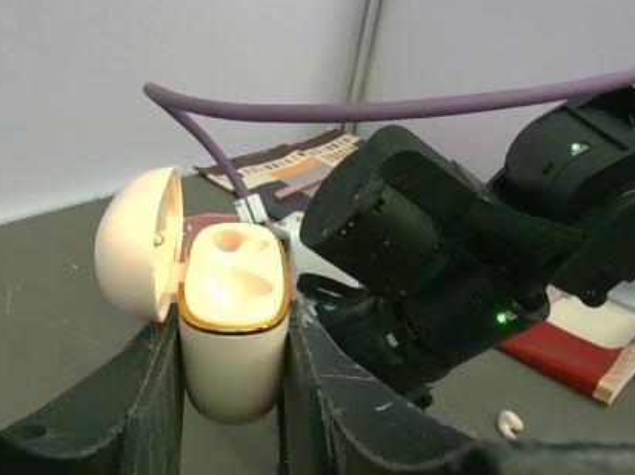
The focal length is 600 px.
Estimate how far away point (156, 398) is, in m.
0.090
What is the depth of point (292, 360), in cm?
11.2
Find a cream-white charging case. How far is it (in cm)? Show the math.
Pixel: (231, 288)
Edge pixels: (128, 186), (281, 379)
Size in pixels = √((281 - 128)² + (379 - 186)²) = 246 px
Physical size ≈ 5.1 cm
Depth = focal length · physical size / size in pixels = 600 · 5.1 / 246 = 12.4 cm
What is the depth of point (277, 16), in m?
0.844
